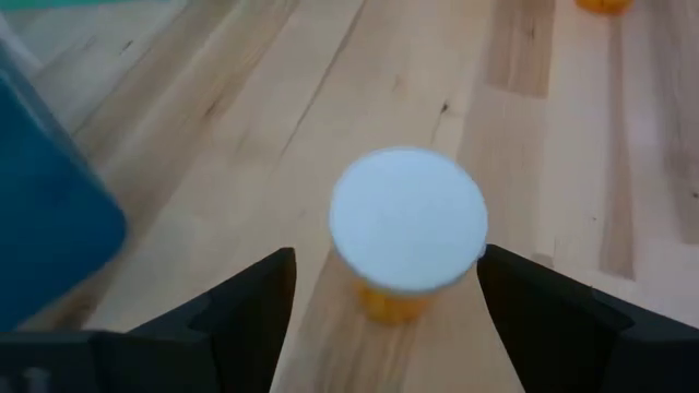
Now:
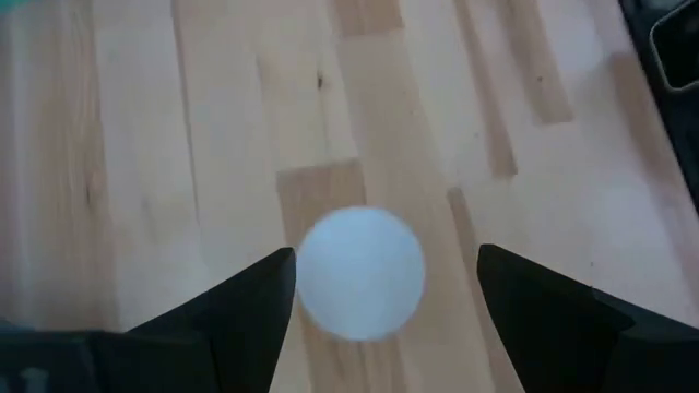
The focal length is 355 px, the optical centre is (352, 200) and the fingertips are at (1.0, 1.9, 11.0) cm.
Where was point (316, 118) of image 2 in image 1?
[426, 132]
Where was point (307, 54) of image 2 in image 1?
[444, 84]
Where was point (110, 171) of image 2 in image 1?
[238, 100]
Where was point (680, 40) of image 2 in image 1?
out of view
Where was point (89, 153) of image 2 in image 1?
[232, 83]
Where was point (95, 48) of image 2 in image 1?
[285, 23]
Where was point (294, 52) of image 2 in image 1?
[433, 79]
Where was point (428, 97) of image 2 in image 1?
[549, 162]
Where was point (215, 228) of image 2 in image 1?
[285, 176]
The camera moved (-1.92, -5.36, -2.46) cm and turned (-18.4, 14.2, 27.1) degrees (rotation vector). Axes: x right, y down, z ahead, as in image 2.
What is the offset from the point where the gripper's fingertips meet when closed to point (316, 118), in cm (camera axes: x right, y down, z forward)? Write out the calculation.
Same point in image 1: (426, 132)
Lens distortion: small
With the camera's turn undone = (426, 132) rotated by (18.4, -14.2, -27.1) degrees = (270, -3)
Parallax in y = -3 − 118 = -121 px
Pixels from centre = -3 − 200 = -203 px
Depth = (focal length × move down − pixels from centre × move ahead) / parallax = (355 × (-5.36) − (-203) × (-2.46)) / (-121) = (-1902.8 − 499.38) / (-121) = -2402.18 / (-121) = 19.9 cm
Right of the camera = (x − centre x) × depth / focal length = (316 − 352) × 19.9 / 355 = -2.0 cm
Down from the camera = (y − centre y) × depth / focal length = (118 − 200) × 19.9 / 355 = -4.6 cm
From the fingertips = (right, down, depth) − fingertips = (-2.0, -4.6, 19.9) − (1.0, 1.9, 11.0) = (-3.0, -6.5, 8.9) cm
Would closing now pinch that exact spot? no
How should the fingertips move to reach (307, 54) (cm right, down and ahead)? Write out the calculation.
Same point in image 1: (444, 84)
Lens distortion: small
With the camera's turn undone = (444, 84) rotated by (18.4, -14.2, -27.1) degrees = (262, -71)
Parallax in y = -71 − 54 = -125 px
Pixels from centre = -71 − 200 = -271 px
Depth = (focal length × move down − pixels from centre × move ahead) / parallax = (355 × (-5.36) − (-271) × (-2.46)) / (-125) = (-1902.8 − 666.66) / (-125) = -2569.46 / (-125) = 20.6 cm
Right of the camera = (x − centre x) × depth / focal length = (307 − 352) × 20.6 / 355 = -2.6 cm
Down from the camera = (y − centre y) × depth / focal length = (54 − 200) × 20.6 / 355 = -8.5 cm
From the fingertips = (right, down, depth) − fingertips = (-2.6, -8.5, 20.6) − (1.0, 1.9, 11.0) = (-3.6, -10.4, 9.6) cm
Would closing now pinch that exact spot? no
